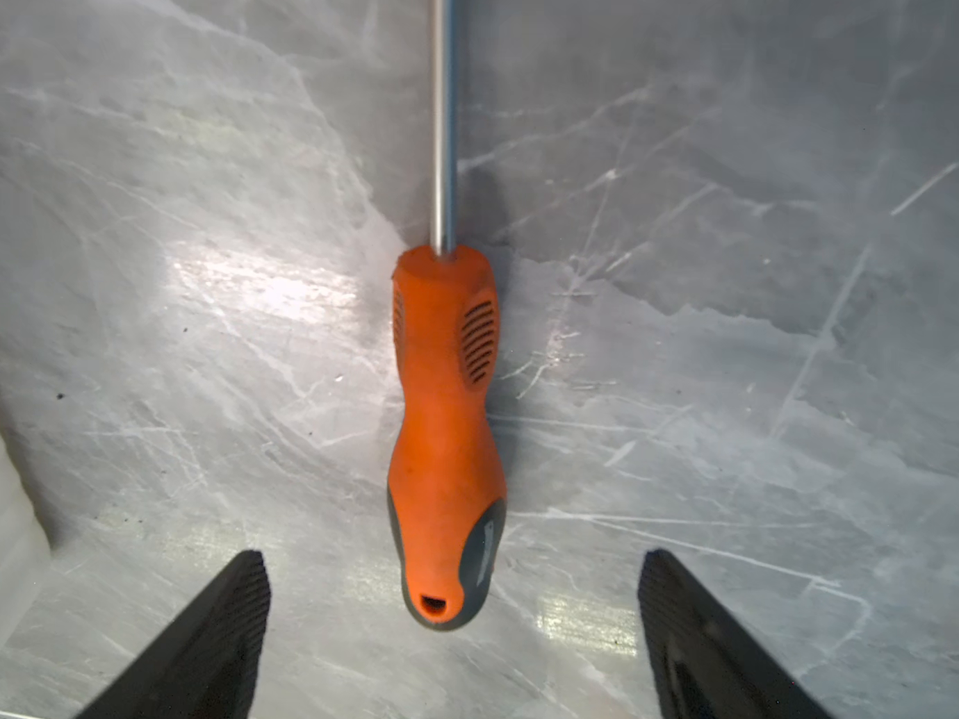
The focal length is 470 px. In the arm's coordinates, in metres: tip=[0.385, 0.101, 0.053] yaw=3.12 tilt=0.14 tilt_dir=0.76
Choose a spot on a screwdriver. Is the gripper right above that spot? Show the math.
Screwdriver: at (447, 478)
Spot straight below the gripper: (465, 515)
Offset right in the image ~ -0.004 m
Offset up in the image ~ 0.008 m
Image right, in the arm's axes = (cos(yaw), sin(yaw)) = (cos(3.12), sin(3.12)) = (-1.000, 0.022)
Image up, in the arm's axes = (-sin(yaw), cos(yaw)) = (-0.022, -1.000)
Move = offset right * image right + offset up * image up = -0.004 * (-1.000, 0.022) + 0.008 * (-0.022, -1.000) = (0.004, -0.008) m
New position = tip + move = (0.385, 0.101) + (0.004, -0.008) = (0.389, 0.093) m
Distance to move = sqrt(0.004**2 + (-0.008)**2) = 0.009 m
Lined up (within 0.02 m)? 0.009 < 0.02, so yes
